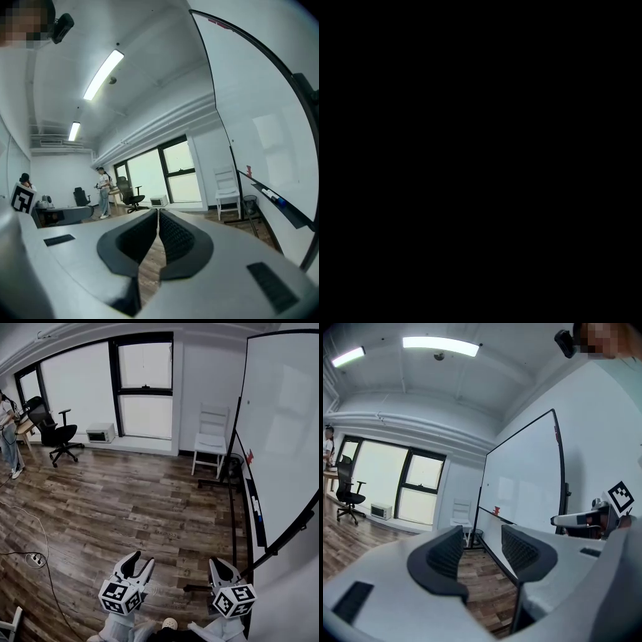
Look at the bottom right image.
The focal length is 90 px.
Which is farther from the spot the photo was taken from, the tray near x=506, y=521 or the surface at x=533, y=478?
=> The tray near x=506, y=521 is the farther one.
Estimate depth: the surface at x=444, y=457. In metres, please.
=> The camera is 2.185 metres from the surface at x=444, y=457.
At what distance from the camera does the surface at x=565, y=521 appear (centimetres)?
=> It's about 15.6 centimetres away.
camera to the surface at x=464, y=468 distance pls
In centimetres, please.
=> Close to 209.0 centimetres.
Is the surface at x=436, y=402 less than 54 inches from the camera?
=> No
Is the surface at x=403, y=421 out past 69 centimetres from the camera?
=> Yes
